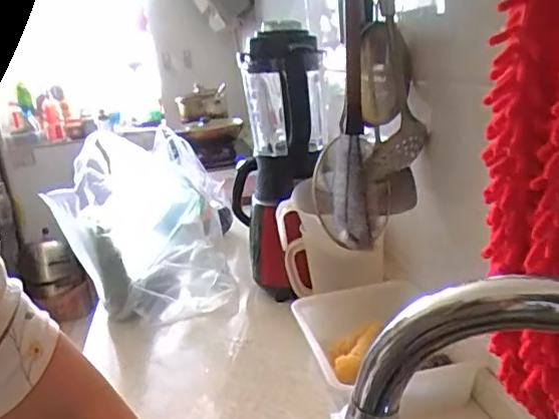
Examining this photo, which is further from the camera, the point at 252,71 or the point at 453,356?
the point at 252,71

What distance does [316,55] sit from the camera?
0.953 meters

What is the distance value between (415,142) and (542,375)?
0.404 m

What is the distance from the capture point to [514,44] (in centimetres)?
33.6

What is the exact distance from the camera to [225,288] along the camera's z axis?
106.6 centimetres

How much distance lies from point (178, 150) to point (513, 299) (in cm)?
121.5

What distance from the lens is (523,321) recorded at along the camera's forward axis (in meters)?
0.229

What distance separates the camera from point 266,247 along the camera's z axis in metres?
1.017

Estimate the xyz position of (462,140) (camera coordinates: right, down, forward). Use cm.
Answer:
(24.4, -9.2, 75.7)

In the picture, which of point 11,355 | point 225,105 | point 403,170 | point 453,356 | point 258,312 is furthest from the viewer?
point 225,105

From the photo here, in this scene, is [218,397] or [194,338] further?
[194,338]

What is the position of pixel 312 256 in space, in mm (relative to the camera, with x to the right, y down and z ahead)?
(54, 76, 927)

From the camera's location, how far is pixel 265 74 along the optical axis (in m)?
0.938

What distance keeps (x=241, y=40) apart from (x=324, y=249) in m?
1.578

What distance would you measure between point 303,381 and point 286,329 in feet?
0.540

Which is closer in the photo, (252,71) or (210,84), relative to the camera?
(252,71)

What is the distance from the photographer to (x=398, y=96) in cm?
68.0

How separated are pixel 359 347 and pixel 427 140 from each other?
27.6 centimetres

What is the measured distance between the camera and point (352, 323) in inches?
32.53

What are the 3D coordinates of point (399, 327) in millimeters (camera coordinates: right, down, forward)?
(57, 56, 270)

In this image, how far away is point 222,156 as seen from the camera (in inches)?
93.07

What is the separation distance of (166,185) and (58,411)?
0.775 meters

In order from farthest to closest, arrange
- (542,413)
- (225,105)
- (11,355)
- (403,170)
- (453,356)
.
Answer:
(225,105) → (403,170) → (453,356) → (542,413) → (11,355)
